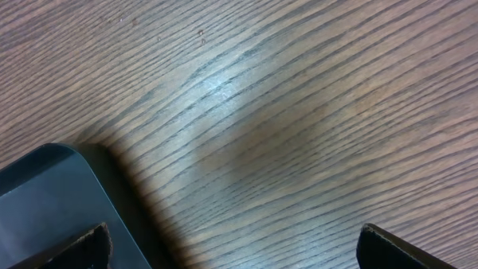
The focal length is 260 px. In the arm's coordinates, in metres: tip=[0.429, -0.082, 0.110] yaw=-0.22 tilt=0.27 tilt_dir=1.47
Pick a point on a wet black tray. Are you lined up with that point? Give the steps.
Wet black tray: at (60, 191)
Spot straight below the gripper: (238, 163)
Gap right in the picture ≈ -0.150 m
Gap up in the picture ≈ -0.027 m
Picture right, in the arm's axes = (cos(yaw), sin(yaw)) = (cos(-0.22), sin(-0.22)) = (0.976, -0.218)
Picture up, in the arm's axes = (-sin(yaw), cos(yaw)) = (0.218, 0.976)
Move = gap right * picture right + gap up * picture up = -0.150 * (0.976, -0.218) + (-0.027) * (0.218, 0.976) = (-0.152, 0.006) m
Target = tip + move = (0.429, -0.082) + (-0.152, 0.006) = (0.277, -0.076) m
Length of the move = sqrt((-0.152)^2 + 0.006^2) = 0.152 m
Lined up (within 0.02 m)? 0.152 >= 0.02, so no
